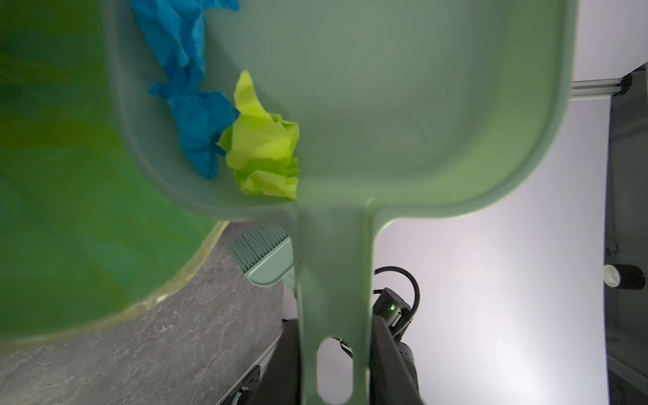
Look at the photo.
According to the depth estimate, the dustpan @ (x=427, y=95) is 9 cm from the camera.
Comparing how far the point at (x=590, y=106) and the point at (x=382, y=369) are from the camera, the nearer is the point at (x=382, y=369).
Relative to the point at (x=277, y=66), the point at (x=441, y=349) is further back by 68 cm.
